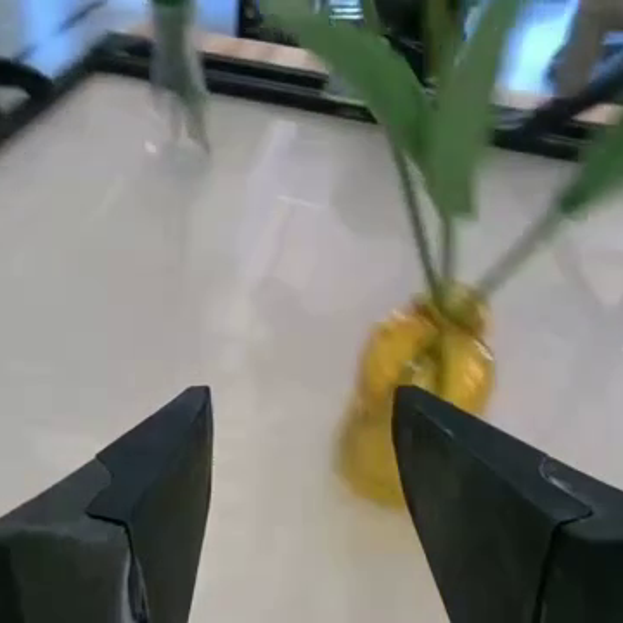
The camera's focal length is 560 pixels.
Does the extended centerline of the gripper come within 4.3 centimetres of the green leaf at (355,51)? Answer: No
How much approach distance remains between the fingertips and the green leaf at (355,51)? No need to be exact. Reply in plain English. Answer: The green leaf at (355,51) lies ahead of the gripper tips, along the gripper axis, by 4 centimetres.
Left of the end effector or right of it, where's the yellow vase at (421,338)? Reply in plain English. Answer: To grasp the yellow vase at (421,338), the jaws have to slide right.
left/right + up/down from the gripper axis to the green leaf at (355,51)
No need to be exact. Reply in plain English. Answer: The in-plane displacement from the gripper axis to the green leaf at (355,51) amounts to 1 centimetre right and 7 centimetres up.
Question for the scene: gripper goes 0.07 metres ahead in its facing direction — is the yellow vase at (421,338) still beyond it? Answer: Yes
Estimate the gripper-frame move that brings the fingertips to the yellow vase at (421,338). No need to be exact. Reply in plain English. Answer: The fingertips will meet the yellow vase at (421,338) after a gripper-frame move of 7 centimetres right, 5 centimetres down and 15 centimetres forward.
